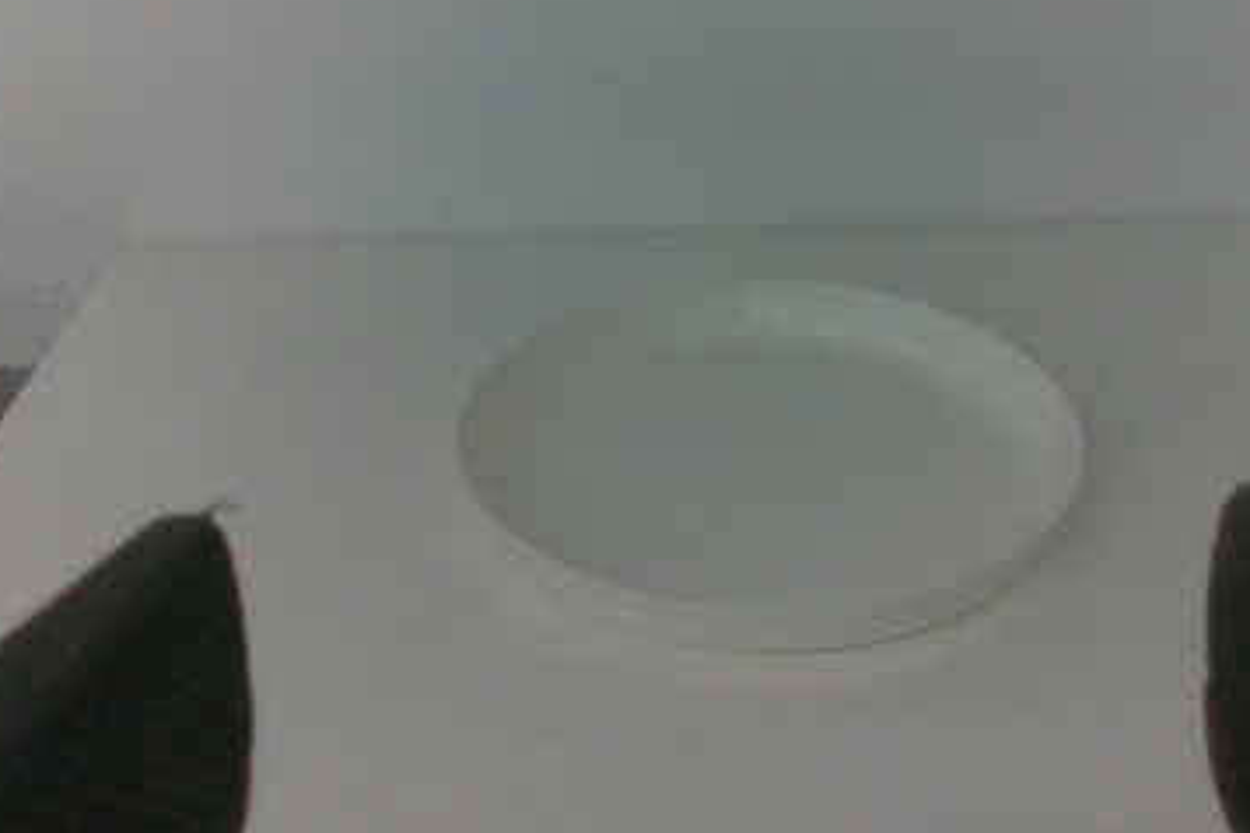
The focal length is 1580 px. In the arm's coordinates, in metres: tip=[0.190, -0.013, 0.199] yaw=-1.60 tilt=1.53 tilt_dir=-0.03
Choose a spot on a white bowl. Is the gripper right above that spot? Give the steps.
White bowl: at (772, 449)
Where the gripper would land: below the picture
Gap right in the picture: about 0.029 m
Gap up in the picture: about 0.315 m
Picture right, in the arm's axes = (cos(yaw), sin(yaw)) = (cos(-1.60), sin(-1.60)) = (-0.029, -1.000)
Picture up, in the arm's axes = (-sin(yaw), cos(yaw)) = (1.000, -0.029)
Move = gap right * picture right + gap up * picture up = 0.029 * (-0.029, -1.000) + 0.315 * (1.000, -0.029) = (0.314, -0.038) m
Target = tip + move = (0.190, -0.013) + (0.314, -0.038) = (0.504, -0.051) m
Distance to move = sqrt(0.314^2 + (-0.038)^2) = 0.316 m
Lined up (within 0.02 m)? 0.316 >= 0.02, so no
